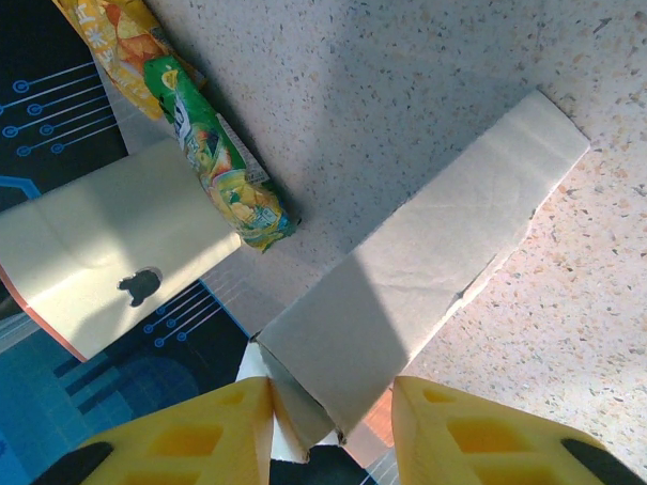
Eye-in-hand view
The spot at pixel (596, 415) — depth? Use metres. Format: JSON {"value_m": 0.214}
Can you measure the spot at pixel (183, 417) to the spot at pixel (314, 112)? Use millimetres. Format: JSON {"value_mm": 207}
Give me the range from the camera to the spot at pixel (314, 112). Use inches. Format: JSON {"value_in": 9.8}
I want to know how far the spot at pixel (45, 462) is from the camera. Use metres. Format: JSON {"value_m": 0.693}
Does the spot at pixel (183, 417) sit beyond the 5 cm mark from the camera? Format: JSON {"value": true}
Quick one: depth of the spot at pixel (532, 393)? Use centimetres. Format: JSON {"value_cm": 24.4}
